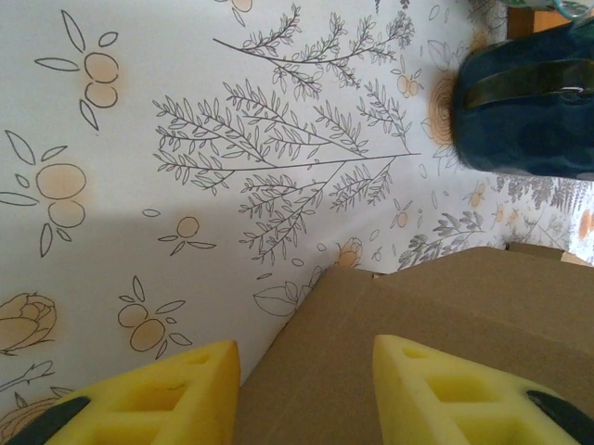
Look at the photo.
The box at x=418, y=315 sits 5 in from the camera.
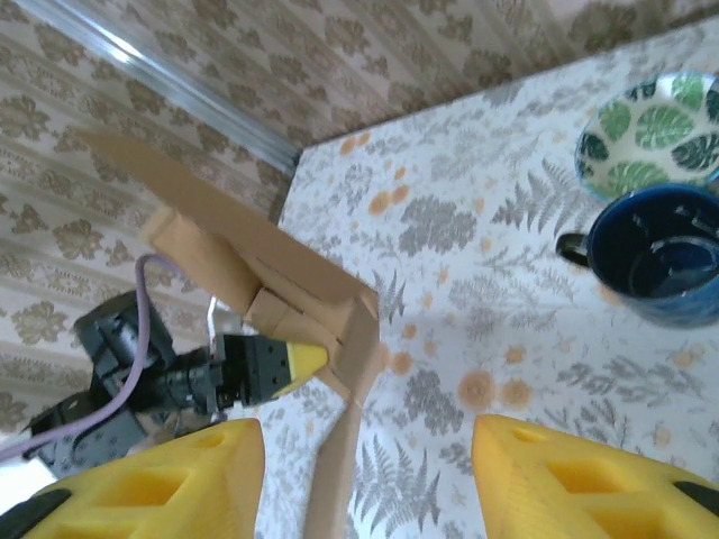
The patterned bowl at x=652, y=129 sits 16 in from the camera.
